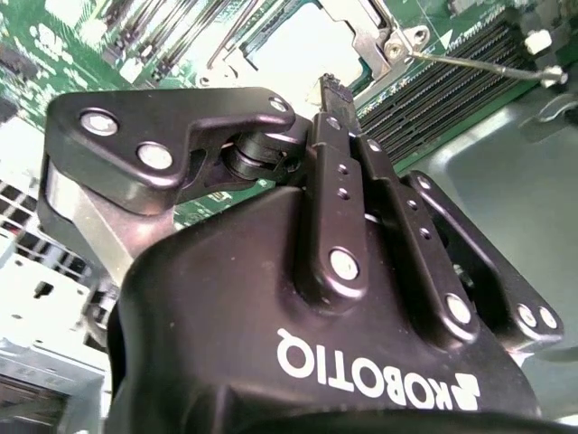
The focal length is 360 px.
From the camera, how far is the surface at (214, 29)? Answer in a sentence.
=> Looking through the camera, the surface at (214, 29) is about 16.7 cm away.
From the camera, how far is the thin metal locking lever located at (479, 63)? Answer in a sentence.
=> Looking through the camera, the thin metal locking lever located at (479, 63) is about 14.0 cm away.
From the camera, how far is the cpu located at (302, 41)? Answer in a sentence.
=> Looking through the camera, the cpu located at (302, 41) is about 16.6 cm away.
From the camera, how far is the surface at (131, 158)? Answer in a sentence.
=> Looking through the camera, the surface at (131, 158) is about 6.7 cm away.
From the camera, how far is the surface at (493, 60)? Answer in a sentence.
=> Looking through the camera, the surface at (493, 60) is about 17.5 cm away.
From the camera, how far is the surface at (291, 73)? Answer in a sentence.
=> Looking through the camera, the surface at (291, 73) is about 17.5 cm away.
